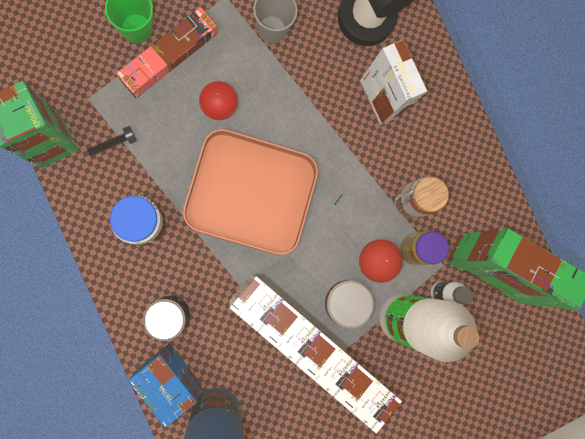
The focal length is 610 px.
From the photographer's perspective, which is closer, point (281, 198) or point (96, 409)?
point (281, 198)

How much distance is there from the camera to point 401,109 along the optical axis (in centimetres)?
106.3

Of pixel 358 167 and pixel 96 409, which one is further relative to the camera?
pixel 96 409

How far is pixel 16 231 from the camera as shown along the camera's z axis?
1890 millimetres

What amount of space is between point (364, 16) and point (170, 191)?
0.46 m

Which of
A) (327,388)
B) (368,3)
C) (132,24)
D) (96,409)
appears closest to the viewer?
(327,388)

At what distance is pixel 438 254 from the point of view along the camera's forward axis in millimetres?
1038

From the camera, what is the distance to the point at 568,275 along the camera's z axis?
0.96 metres

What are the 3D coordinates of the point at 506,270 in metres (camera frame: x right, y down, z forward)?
(0.332, 0.079, 0.953)

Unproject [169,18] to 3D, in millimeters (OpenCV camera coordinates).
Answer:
(-225, -368, 1127)

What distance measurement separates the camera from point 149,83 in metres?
1.09

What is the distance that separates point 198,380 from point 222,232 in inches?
10.36

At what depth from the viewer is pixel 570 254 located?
2067 millimetres

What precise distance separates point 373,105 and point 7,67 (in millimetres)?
660

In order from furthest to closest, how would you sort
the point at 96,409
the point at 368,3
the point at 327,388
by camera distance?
the point at 96,409 > the point at 368,3 > the point at 327,388

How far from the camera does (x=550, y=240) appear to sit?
206.3 centimetres

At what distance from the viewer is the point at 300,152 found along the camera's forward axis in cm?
109.5

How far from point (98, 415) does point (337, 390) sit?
1.22 m

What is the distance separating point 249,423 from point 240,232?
0.34m

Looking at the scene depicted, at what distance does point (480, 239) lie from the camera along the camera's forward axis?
1.04 m

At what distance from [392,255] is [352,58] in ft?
1.25

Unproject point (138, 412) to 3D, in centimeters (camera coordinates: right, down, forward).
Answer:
(-47.3, 59.3, 188.6)

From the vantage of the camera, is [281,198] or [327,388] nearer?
[327,388]
